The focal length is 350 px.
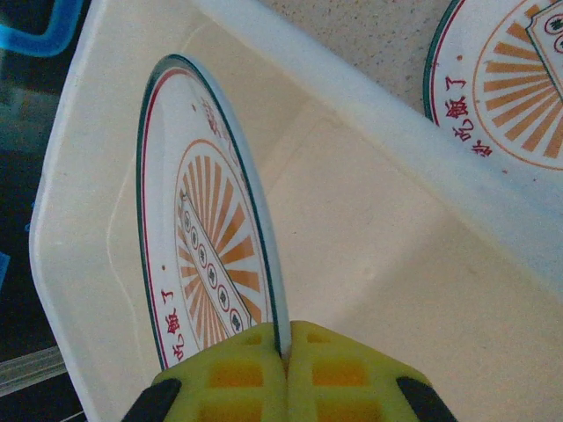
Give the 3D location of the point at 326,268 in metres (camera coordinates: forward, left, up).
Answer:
(0.291, -0.037, -0.046)

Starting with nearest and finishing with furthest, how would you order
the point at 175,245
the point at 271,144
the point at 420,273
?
the point at 175,245, the point at 420,273, the point at 271,144

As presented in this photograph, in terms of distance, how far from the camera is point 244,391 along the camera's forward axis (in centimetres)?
6.0

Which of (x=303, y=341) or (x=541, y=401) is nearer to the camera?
(x=303, y=341)

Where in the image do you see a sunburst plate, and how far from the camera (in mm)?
[207, 229], 152 mm

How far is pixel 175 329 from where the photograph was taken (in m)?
0.202

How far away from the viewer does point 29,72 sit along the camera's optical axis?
280mm

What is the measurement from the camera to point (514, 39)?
212mm

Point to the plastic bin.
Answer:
[457,167]

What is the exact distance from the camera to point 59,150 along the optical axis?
0.232 metres

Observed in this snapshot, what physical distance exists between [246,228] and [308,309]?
20.7 cm

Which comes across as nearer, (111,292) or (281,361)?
(281,361)

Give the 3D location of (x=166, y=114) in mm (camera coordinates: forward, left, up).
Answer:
(157, 53, 46)

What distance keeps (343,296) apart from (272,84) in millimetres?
203

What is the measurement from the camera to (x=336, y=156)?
28.2 cm

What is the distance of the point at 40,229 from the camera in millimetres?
253

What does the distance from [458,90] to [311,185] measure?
12.9 cm

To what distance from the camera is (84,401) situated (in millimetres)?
204

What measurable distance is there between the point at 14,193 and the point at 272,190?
0.267m
